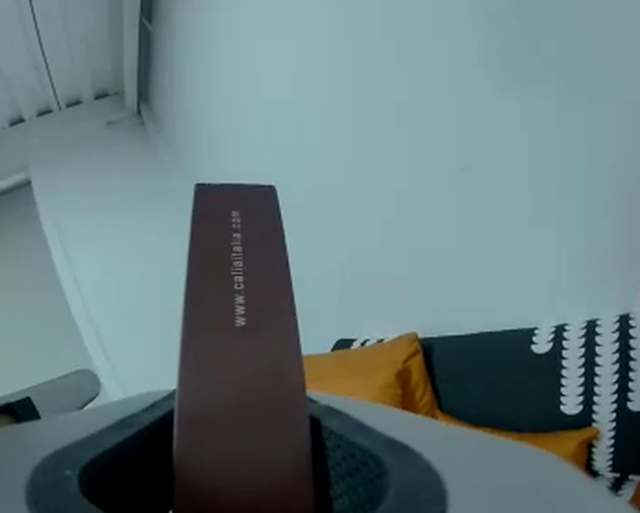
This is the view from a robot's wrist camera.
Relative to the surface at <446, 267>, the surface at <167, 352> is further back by 95 centimeters.
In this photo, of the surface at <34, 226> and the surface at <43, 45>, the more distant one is the surface at <34, 226>.
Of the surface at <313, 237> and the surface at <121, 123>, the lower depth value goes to the surface at <313, 237>.
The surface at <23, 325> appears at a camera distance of 126 centimeters.
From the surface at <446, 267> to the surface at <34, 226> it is 261 centimeters.
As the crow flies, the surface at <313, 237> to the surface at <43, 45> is 211 centimeters.
